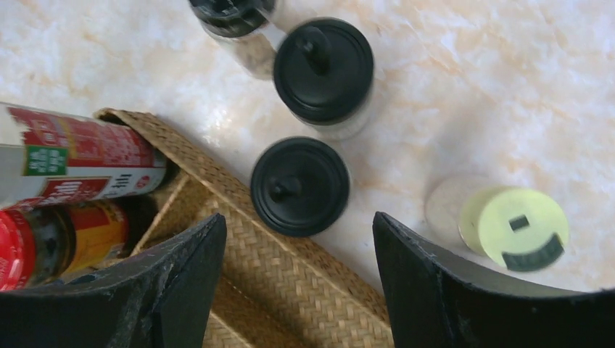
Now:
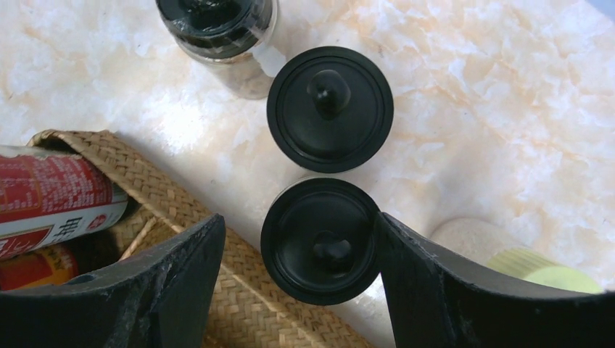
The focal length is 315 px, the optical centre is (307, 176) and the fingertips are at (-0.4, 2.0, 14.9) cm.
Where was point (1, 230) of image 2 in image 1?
[76, 172]
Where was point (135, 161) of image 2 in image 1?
[171, 134]
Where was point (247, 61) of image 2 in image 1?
[260, 40]
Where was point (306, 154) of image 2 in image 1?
[305, 105]
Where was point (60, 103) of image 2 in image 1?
[111, 93]
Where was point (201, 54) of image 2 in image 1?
[222, 33]
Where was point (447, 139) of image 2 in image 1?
[442, 105]
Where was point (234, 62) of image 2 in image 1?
[248, 41]
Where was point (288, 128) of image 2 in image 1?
[290, 85]
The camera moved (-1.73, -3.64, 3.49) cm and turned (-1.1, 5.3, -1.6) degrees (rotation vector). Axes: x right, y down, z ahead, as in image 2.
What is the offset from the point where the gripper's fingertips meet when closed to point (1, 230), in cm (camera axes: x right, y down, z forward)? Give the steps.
Same point in image 1: (76, 172)
Lens distortion: small
Without the rotation = (76, 172) rotated by (1.1, -5.3, 1.6) degrees = (28, 158)
Disparity in y = 158 − 230 = -72 px
Pixels from centre = 158 − 176 = -18 px
Depth = (focal length × move down − pixels from centre × move ahead) ÷ disparity = (315 × (-3.64) − (-18) × 3.49) ÷ (-72) = (-1146.6 − (-62.82)) ÷ (-72) = -1083.78 ÷ (-72) = 15.1 cm
Right of the camera ≈ -14.9 cm
Down from the camera ≈ 2.6 cm
Offset = (right, down, depth) − fingertips = (-14.9, 2.6, 15.1) − (-0.4, 2.0, 14.9) = (-14.5, 0.6, 0.2) cm
Would closing now pinch that exact spot? no
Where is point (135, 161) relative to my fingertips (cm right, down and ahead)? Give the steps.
Same point in image 1: (171, 134)
Lens distortion: small
Without the rotation = (171, 134) rotated by (1.1, -5.3, 1.6) degrees = (136, 121)
Disparity in y = 121 − 161 = -40 px
Pixels from centre = 121 − 176 = -55 px
Depth = (focal length × move down − pixels from centre × move ahead) ÷ disparity = (315 × (-3.64) − (-55) × 3.49) ÷ (-40) = (-1146.6 − (-191.95)) ÷ (-40) = -954.65 ÷ (-40) = 23.9 cm
Right of the camera ≈ -13.2 cm
Down from the camera ≈ -1.1 cm
Offset = (right, down, depth) − fingertips = (-13.2, -1.1, 23.9) − (-0.4, 2.0, 14.9) = (-12.8, -3.1, 9.0) cm
Would closing now pinch that exact spot? no
